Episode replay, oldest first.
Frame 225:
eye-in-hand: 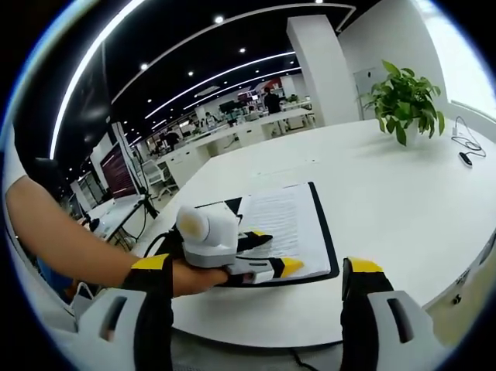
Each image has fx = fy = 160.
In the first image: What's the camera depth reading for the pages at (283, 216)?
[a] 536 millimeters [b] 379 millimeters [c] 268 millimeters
b

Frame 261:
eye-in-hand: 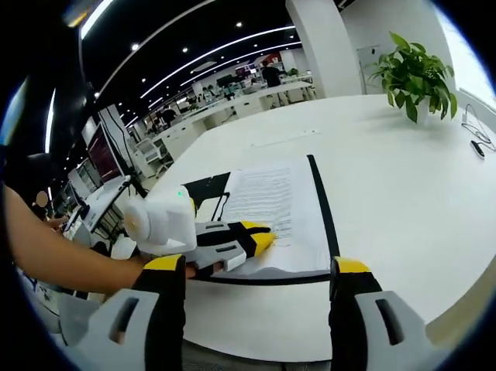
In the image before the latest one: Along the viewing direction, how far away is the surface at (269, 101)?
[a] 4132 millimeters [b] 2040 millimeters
a

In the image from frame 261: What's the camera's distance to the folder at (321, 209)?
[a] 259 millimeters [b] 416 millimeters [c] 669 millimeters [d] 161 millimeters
a

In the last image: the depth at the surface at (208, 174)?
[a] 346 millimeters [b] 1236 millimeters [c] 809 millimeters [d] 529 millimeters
d

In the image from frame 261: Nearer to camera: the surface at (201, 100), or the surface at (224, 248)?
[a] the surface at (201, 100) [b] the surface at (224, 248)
b

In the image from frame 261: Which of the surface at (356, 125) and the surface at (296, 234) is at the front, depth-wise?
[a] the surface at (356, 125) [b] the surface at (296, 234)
b

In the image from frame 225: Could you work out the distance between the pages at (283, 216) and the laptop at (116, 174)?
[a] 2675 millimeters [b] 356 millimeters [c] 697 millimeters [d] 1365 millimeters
c

